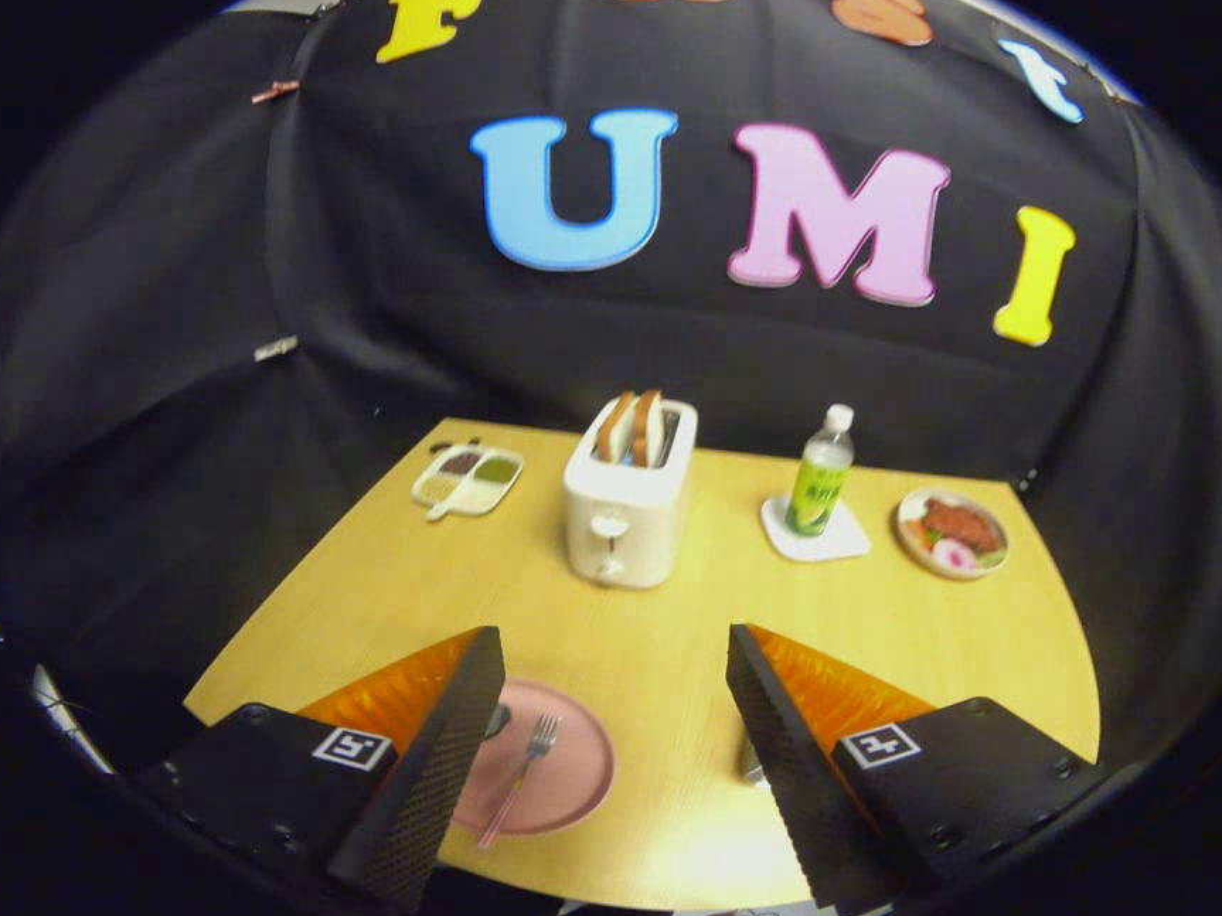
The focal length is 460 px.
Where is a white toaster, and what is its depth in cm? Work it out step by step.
Location: (627, 506)
Edges: (564, 483), (685, 498)
Size in pixels = sqrt((685 - 564)**2 + (498 - 483)**2) = 122 px
Physical size ~ 12.6 cm
Distance from the camera = focal length * physical size / size in pixels = 460 * 12.6 / 122 = 47.5 cm
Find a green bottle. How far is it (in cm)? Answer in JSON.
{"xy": [821, 477], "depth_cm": 52.9}
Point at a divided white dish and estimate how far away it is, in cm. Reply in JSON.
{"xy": [469, 477], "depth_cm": 73.2}
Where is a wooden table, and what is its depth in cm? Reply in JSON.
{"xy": [684, 633], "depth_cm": 47.3}
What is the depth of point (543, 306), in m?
0.74
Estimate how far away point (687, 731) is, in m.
0.36
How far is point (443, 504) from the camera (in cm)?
67.1
